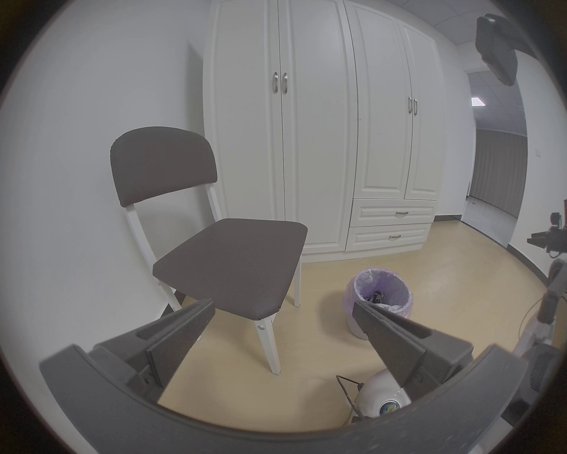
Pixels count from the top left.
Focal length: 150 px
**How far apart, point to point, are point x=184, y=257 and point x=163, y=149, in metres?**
0.319 metres

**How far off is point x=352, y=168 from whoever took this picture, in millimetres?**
766 millimetres

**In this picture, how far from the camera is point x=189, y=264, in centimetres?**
33.8 centimetres

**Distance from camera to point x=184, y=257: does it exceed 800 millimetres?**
no

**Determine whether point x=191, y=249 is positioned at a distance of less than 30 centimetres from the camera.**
no

